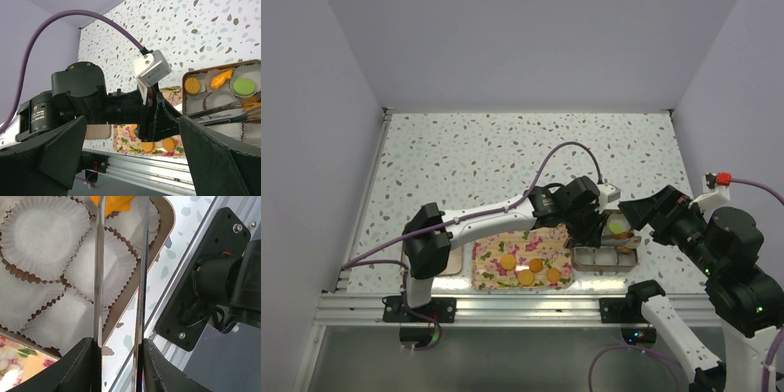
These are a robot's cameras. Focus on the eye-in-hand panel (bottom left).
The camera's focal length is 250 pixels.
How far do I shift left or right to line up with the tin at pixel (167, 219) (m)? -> From here, 0.047 meters to the right.
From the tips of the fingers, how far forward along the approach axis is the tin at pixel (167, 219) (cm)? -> I'd say 15.7 centimeters.
